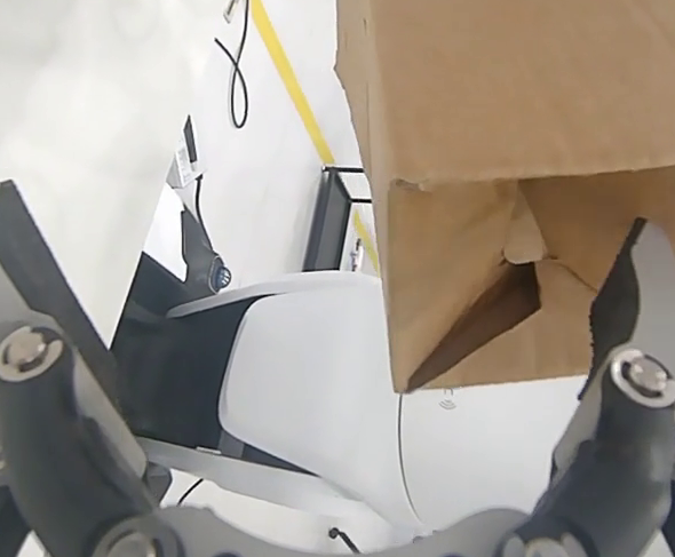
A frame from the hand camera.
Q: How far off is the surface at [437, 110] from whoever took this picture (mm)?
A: 95 mm
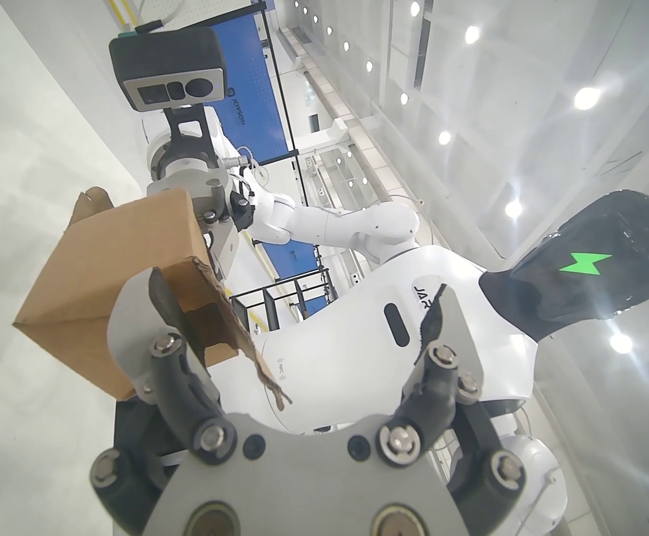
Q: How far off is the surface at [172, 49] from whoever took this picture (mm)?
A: 136 mm
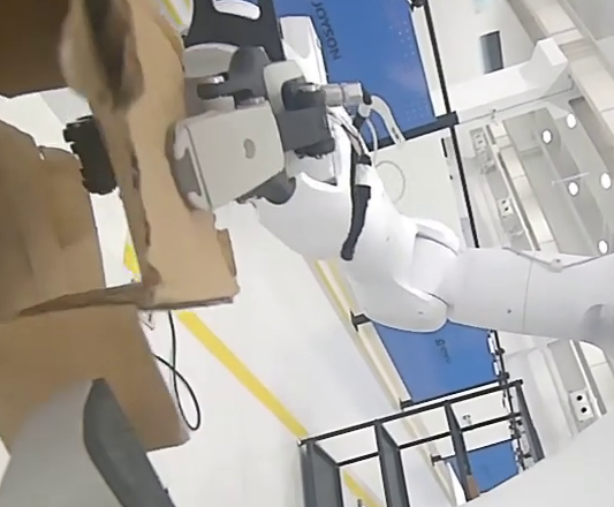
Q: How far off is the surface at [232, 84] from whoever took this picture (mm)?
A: 192 mm
